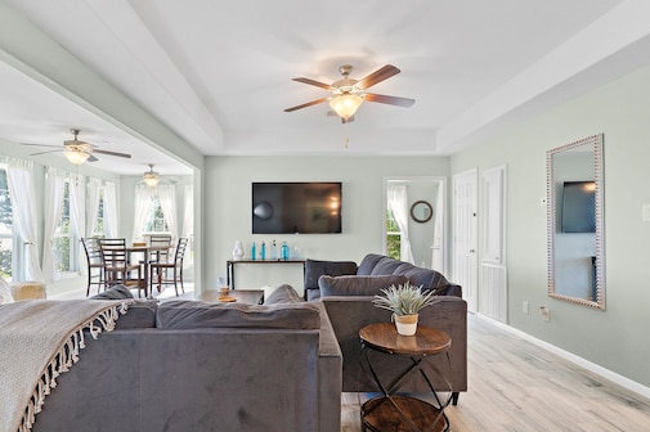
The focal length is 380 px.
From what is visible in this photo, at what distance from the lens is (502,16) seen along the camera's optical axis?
282 centimetres

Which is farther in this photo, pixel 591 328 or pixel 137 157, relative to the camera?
pixel 137 157

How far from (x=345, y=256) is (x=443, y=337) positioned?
4.04 metres

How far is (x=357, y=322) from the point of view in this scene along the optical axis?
2648 millimetres

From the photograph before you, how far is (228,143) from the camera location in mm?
5900

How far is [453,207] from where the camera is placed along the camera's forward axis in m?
6.29

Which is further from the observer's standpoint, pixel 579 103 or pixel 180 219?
pixel 180 219

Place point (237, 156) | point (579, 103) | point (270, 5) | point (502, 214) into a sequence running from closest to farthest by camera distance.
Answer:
point (270, 5) → point (579, 103) → point (502, 214) → point (237, 156)

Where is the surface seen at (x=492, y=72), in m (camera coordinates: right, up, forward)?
(1.60, 1.38, 3.85)

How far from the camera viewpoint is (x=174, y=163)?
6779mm

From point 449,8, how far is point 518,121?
2316 millimetres

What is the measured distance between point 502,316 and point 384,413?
3.04m

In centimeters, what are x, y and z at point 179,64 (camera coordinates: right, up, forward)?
(-134, 138, 344)

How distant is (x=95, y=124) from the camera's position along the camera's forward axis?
422 centimetres

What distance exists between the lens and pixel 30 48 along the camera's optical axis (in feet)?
7.03

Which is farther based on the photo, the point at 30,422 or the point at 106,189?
the point at 106,189

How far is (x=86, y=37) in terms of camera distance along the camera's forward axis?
236 centimetres

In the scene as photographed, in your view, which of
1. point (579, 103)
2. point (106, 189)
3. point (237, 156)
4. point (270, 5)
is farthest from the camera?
point (106, 189)

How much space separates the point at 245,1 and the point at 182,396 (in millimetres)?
2373

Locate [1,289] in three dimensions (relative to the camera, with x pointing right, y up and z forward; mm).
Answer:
(-2113, -484, 2341)

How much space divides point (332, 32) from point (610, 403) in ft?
11.1

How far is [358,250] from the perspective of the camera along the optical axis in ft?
20.9

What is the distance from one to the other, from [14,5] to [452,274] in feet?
20.2
